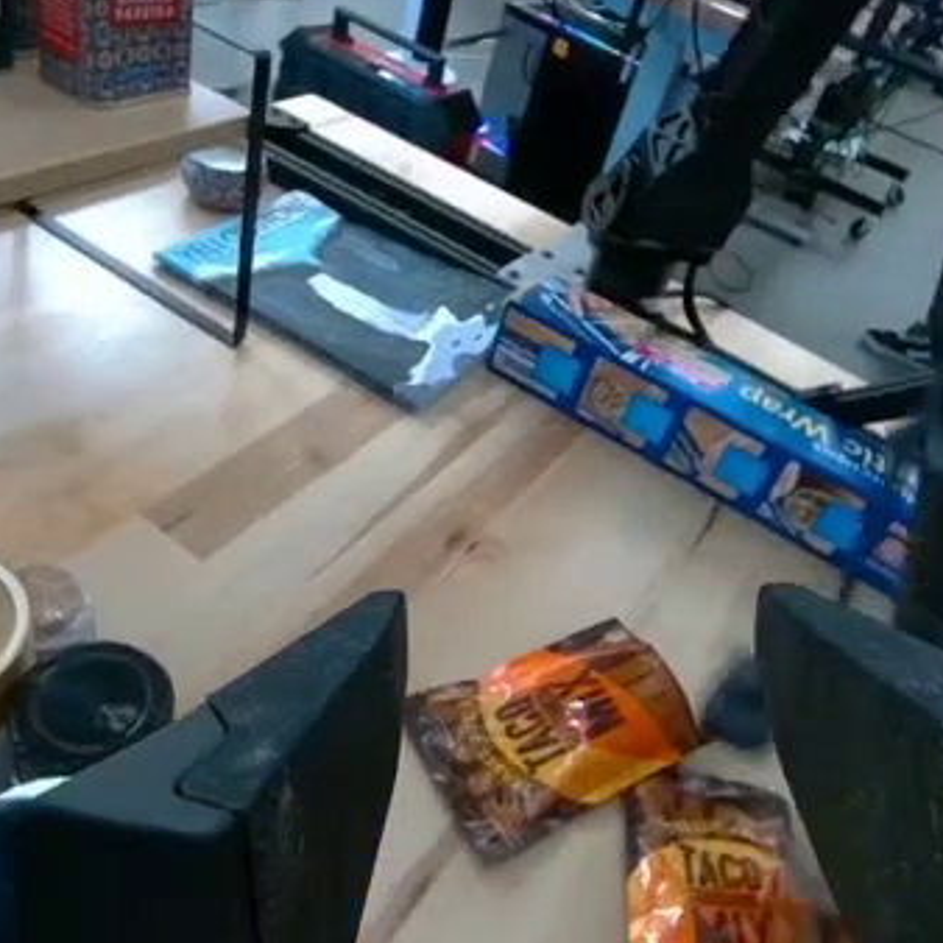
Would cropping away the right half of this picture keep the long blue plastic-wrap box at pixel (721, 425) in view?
no

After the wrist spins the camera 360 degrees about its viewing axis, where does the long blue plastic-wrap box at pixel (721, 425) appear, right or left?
right

